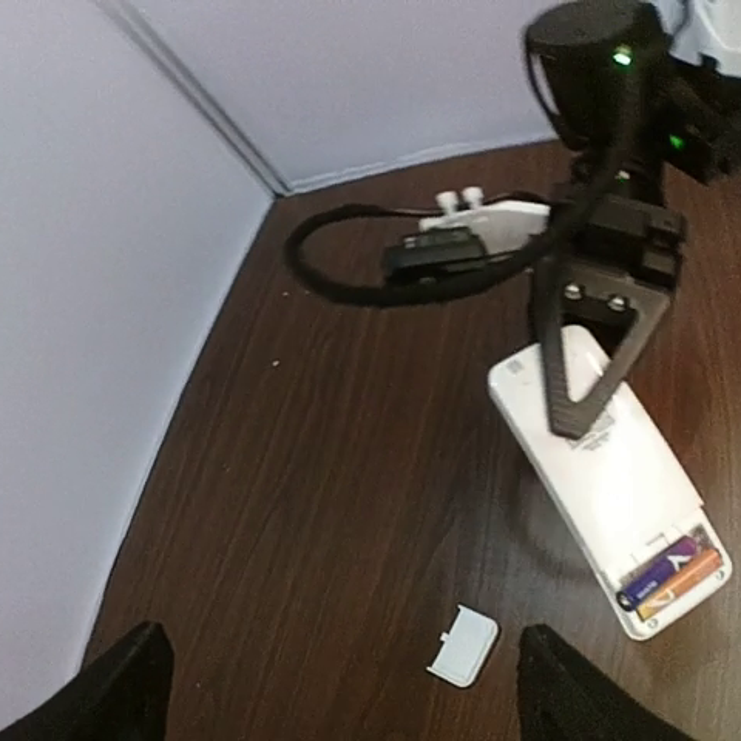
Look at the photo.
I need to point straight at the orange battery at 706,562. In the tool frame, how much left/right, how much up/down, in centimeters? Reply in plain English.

To line the gripper up with the orange battery at 706,562 in its own frame, it should move 14.9 cm right and 4.8 cm down.

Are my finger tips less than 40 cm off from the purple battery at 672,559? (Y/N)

Y

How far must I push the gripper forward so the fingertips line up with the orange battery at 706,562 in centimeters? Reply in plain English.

Counting only the direction the gripper points, the orange battery at 706,562 is ahead of the jaw tips by 6.2 cm.

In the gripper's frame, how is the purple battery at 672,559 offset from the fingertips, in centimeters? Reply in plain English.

Measured from the fingertips in the tool frame, the purple battery at 672,559 lies 13.3 cm right, 4.8 cm down and 6.7 cm forward.

